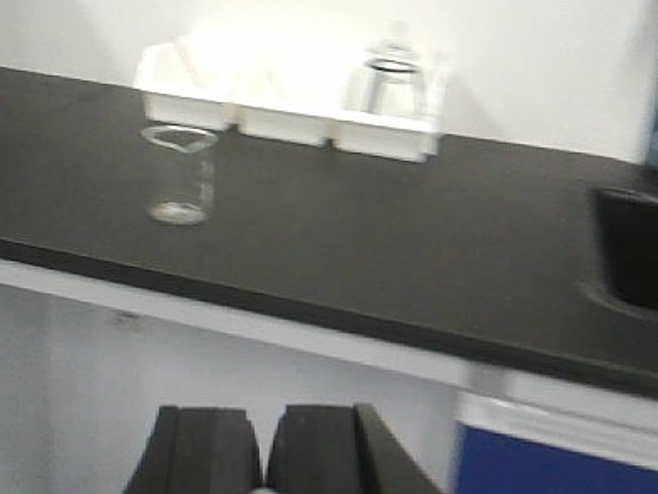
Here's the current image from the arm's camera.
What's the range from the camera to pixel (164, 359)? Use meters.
About 1.295 m.

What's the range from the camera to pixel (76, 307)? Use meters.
About 1.312 m.

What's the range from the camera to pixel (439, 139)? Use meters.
About 1.397 m.

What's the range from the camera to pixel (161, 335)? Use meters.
About 1.284 m.

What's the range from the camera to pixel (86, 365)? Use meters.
About 1.343 m.

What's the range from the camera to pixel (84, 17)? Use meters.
About 1.530 m.

